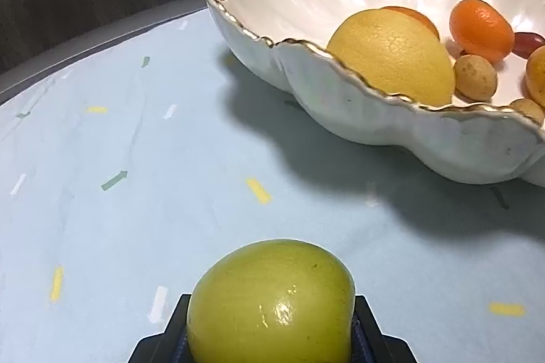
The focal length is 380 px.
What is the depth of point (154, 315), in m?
0.130
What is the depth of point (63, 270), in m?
0.142
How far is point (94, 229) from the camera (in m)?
0.156
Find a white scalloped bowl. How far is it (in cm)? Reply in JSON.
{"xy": [281, 4], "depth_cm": 22.7}
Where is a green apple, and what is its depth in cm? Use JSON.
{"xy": [270, 311], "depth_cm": 8.4}
